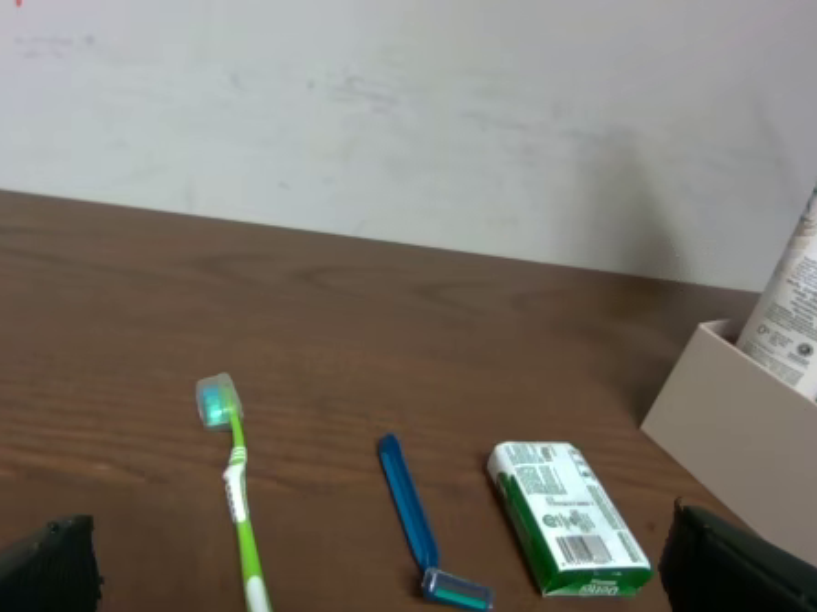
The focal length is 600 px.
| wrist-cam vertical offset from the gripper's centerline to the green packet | Down by 15 centimetres. |
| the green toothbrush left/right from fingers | Left by 9 centimetres. |
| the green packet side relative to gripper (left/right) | Right. |
